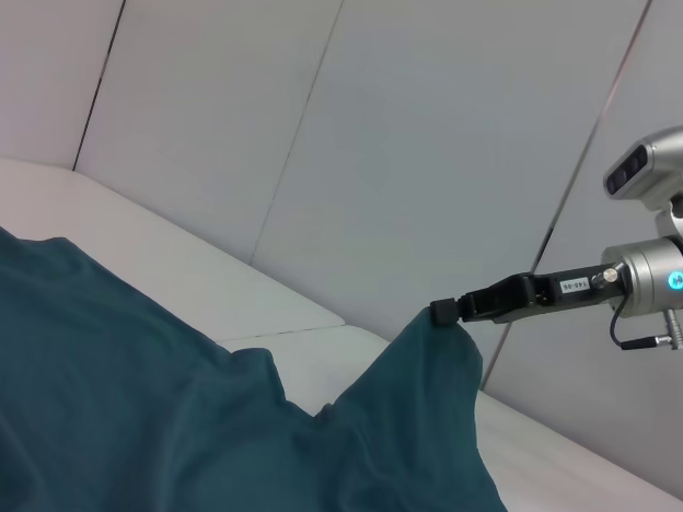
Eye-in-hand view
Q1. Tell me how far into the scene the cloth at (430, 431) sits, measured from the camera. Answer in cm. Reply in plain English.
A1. From the viewpoint of this photo, the cloth at (430, 431) is 49 centimeters away.

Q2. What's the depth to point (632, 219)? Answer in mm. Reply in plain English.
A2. The range from the camera to point (632, 219) is 739 millimeters.

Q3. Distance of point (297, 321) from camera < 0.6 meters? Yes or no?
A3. No

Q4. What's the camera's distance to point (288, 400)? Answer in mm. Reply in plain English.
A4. The range from the camera to point (288, 400) is 561 millimeters.

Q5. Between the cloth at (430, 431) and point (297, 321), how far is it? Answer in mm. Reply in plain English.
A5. The real-world distance between point (297, 321) and the cloth at (430, 431) is approximately 331 millimeters.

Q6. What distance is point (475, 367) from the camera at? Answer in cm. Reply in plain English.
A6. Point (475, 367) lies at roughly 53 centimeters from the camera.

